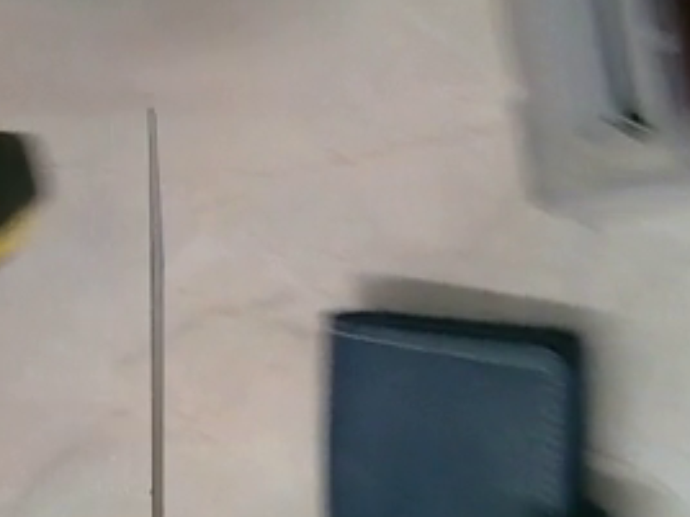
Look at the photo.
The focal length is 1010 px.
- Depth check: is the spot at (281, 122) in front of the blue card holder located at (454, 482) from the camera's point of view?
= no
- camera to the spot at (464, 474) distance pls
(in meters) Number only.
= 0.266
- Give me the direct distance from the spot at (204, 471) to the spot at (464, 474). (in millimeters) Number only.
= 126
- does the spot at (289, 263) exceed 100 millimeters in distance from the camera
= yes
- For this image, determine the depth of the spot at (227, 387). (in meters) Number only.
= 0.349
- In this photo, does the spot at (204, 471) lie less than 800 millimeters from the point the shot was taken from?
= yes
